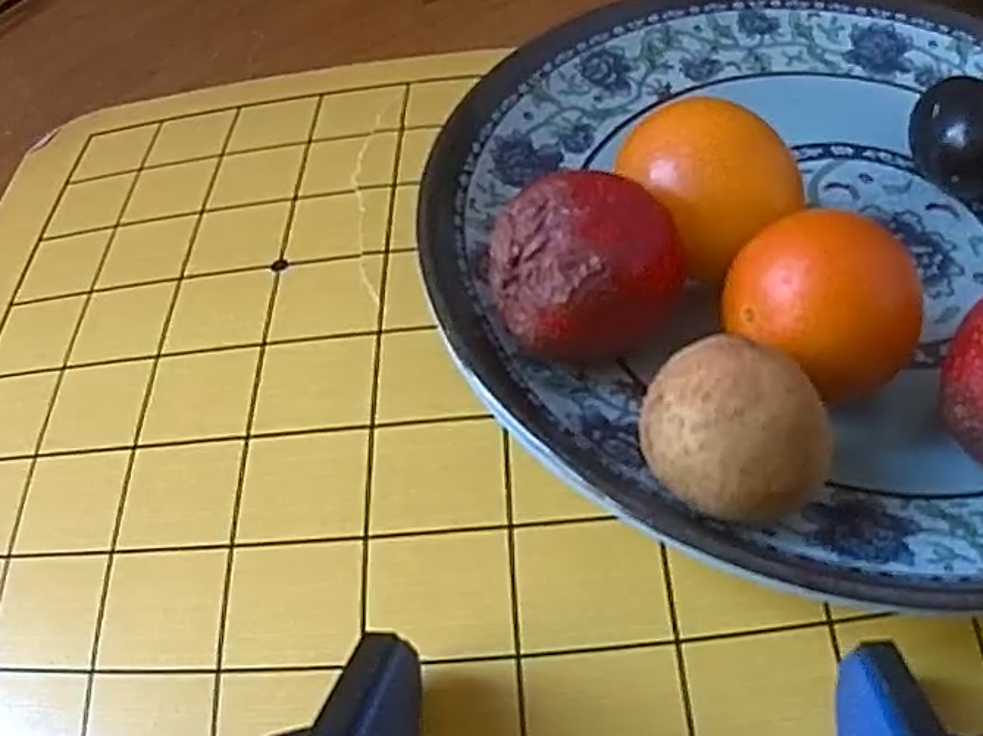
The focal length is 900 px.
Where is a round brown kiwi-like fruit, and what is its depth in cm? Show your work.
Position in the image: (731, 431)
Opposite edges: (646, 399), (830, 461)
Size in pixels = sqrt((830 - 646)**2 + (461 - 399)**2) = 194 px
Physical size ~ 2.6 cm
Distance = focal length * physical size / size in pixels = 900 * 2.6 / 194 = 12.1 cm
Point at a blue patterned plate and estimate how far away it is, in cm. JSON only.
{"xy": [910, 523], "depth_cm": 13.1}
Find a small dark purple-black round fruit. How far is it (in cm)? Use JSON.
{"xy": [967, 132], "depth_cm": 17.1}
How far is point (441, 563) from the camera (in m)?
0.14
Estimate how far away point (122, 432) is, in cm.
15.2
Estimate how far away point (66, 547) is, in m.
0.14
